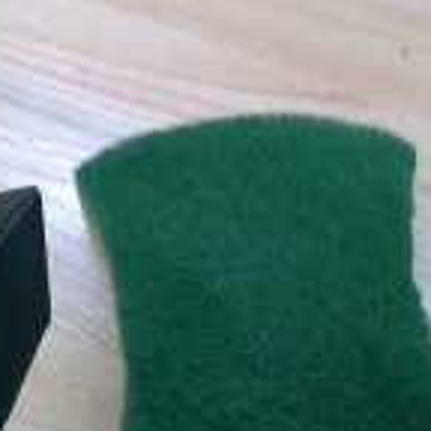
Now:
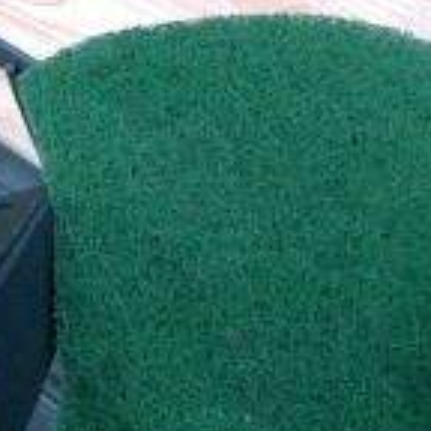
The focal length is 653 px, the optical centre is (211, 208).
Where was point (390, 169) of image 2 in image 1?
moved
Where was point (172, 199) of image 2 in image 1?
moved
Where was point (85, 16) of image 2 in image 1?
out of view
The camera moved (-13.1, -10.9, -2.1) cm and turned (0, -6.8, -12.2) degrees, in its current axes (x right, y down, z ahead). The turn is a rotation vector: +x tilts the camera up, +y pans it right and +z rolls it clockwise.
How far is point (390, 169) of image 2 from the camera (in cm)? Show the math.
Match in image 1: it moved, so can't triangulate
Depth by eye ≈ 8.4 cm
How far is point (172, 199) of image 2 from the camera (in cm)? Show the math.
Match in image 1: it moved, so can't triangulate
Depth by eye ≈ 8.2 cm
